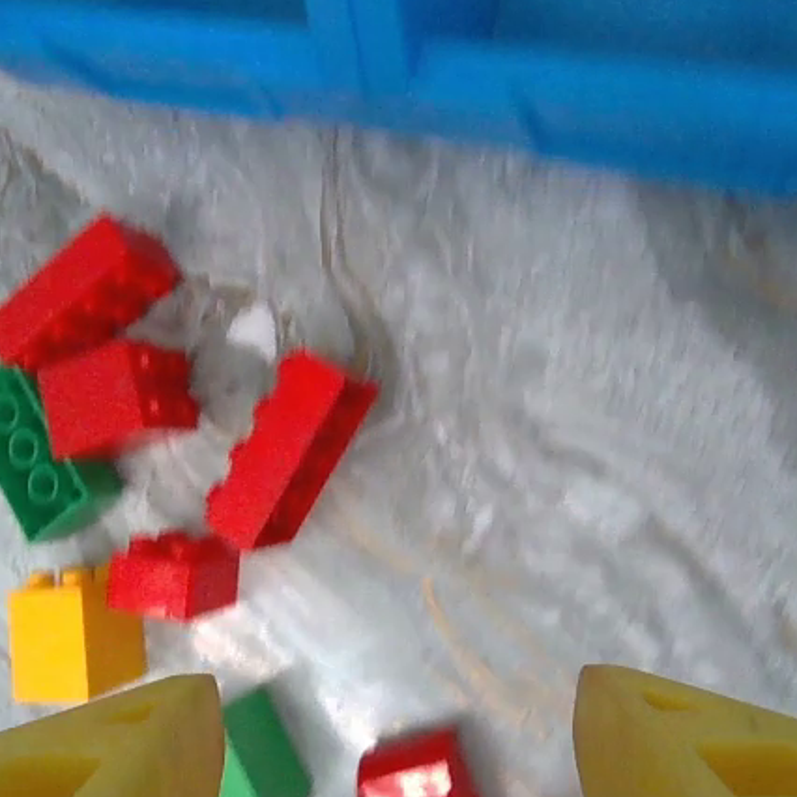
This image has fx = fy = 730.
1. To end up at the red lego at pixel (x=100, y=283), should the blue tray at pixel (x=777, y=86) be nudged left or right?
left
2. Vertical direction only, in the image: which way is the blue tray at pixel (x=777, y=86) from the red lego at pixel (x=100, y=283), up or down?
up
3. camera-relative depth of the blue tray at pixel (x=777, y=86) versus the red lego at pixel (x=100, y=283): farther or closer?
closer
